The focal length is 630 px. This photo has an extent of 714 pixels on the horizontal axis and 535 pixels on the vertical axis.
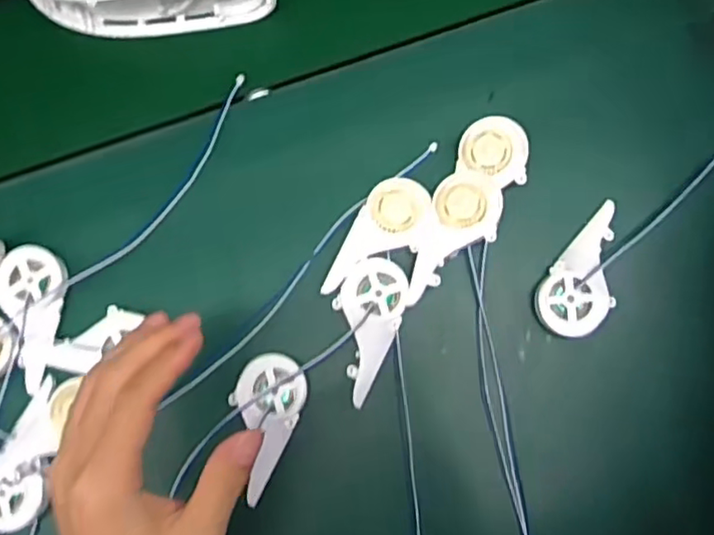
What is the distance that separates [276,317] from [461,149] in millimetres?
168

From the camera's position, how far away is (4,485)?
0.403 m

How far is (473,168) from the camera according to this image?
1.389 ft

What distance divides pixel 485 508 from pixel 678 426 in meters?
0.141

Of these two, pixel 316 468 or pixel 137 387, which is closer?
pixel 137 387

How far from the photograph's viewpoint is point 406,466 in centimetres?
41.3

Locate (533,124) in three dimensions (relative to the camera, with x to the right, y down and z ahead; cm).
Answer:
(12.4, -10.1, 44.5)

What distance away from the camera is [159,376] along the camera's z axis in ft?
0.942

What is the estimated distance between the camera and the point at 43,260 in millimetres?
426

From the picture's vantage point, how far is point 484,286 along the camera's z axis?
424 mm

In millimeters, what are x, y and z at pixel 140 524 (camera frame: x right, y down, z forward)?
(-92, 110, 271)

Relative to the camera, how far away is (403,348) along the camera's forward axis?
42.2 centimetres

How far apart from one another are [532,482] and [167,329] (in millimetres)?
252

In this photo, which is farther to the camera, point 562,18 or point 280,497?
point 562,18

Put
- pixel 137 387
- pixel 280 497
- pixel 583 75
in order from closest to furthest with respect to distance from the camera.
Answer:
pixel 137 387 → pixel 280 497 → pixel 583 75

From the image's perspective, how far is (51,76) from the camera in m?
0.744

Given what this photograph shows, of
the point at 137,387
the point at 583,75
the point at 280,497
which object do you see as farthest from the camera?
the point at 583,75

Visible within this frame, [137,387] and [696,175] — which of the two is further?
[696,175]

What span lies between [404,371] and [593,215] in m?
0.165

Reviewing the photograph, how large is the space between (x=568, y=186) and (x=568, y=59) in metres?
0.096

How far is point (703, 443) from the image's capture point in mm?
424

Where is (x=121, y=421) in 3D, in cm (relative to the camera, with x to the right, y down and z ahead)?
(-10.2, 6.7, 27.5)

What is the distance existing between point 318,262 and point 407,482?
0.155 metres
